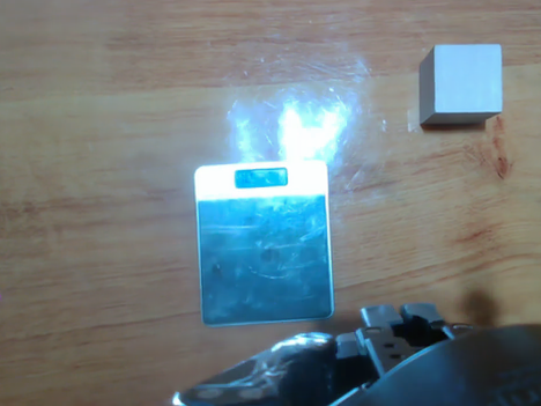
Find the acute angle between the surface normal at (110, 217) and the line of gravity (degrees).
0 deg
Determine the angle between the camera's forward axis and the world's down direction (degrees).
4 deg
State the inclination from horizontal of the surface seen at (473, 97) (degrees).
2 deg
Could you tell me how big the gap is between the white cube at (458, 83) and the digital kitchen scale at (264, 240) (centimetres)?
8.2 cm
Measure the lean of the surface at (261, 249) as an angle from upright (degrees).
88 deg
